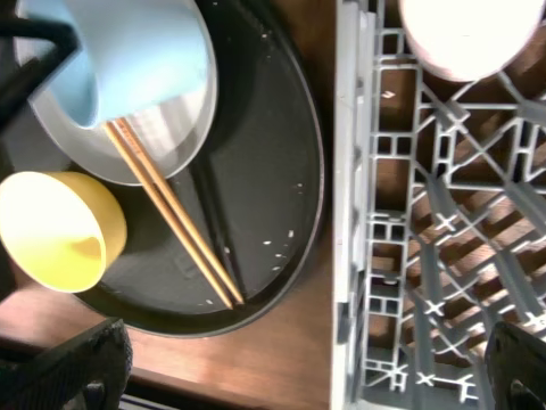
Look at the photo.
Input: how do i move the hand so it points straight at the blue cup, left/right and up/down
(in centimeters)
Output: left: 10.4cm and up: 5.5cm
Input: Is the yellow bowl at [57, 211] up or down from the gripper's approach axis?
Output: down
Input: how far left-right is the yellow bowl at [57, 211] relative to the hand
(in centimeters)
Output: left: 25.6cm
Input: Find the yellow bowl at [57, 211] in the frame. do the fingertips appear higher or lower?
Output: lower
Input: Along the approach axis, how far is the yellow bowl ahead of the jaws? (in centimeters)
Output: 26.8cm
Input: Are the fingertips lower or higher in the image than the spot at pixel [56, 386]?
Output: higher
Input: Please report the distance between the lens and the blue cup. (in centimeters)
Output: 22.9cm
